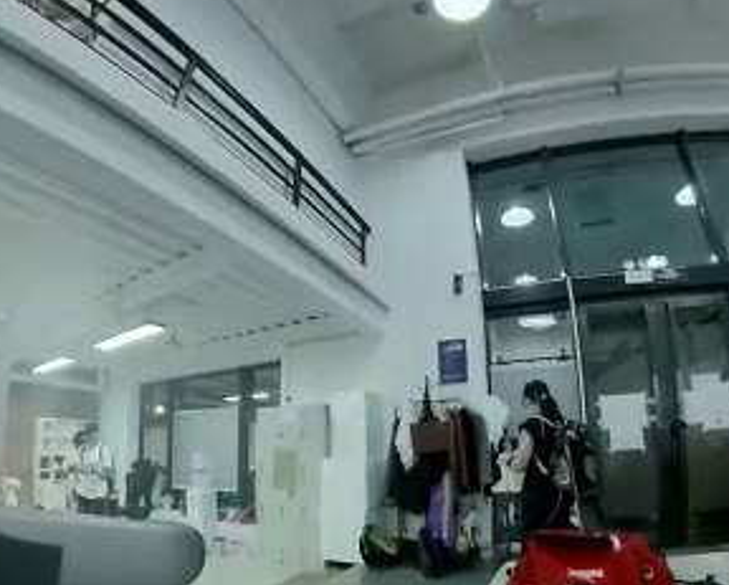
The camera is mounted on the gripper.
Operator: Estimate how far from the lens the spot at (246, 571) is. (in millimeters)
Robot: 2967 millimeters
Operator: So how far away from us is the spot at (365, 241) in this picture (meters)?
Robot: 4.574 meters
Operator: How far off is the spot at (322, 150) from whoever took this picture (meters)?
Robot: 4.246 meters
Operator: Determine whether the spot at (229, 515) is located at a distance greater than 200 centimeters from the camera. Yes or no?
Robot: yes
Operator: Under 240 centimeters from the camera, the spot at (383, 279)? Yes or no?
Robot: no
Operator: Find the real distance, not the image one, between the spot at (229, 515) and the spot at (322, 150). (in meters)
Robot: 4.541 meters
